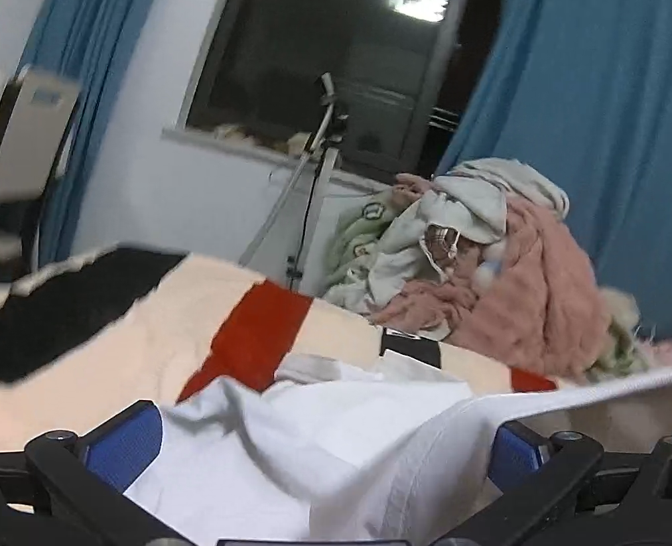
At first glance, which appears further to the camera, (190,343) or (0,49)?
(0,49)

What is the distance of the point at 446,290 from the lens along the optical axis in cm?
132.4

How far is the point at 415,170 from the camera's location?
1.898 m

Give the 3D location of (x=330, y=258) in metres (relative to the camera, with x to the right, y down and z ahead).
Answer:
(-0.017, -0.048, 1.659)

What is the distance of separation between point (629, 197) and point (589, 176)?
201mm

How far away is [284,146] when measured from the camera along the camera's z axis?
6.097 feet

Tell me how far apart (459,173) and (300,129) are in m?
0.670

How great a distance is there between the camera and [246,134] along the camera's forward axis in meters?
1.868

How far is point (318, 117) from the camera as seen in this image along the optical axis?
6.120ft

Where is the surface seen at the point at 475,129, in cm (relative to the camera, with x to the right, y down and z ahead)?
(49.9, -51.2, 166.9)

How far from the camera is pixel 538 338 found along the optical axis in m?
1.214

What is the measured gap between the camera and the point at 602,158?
1.697m

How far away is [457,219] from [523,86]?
2.382 feet

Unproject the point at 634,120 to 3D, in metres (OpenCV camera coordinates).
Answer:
(1.191, -0.614, 1.653)

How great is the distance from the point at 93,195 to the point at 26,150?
69.8 cm

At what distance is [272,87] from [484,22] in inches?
35.87

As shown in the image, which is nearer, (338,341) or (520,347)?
(338,341)

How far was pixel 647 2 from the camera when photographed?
5.099ft

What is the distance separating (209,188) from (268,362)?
1407 mm

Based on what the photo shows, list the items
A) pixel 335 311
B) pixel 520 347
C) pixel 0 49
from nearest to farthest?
pixel 335 311 → pixel 520 347 → pixel 0 49

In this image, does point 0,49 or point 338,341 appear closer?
point 338,341

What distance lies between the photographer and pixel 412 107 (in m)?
1.863

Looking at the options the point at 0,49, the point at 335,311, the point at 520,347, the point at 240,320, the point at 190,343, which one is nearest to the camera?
the point at 190,343
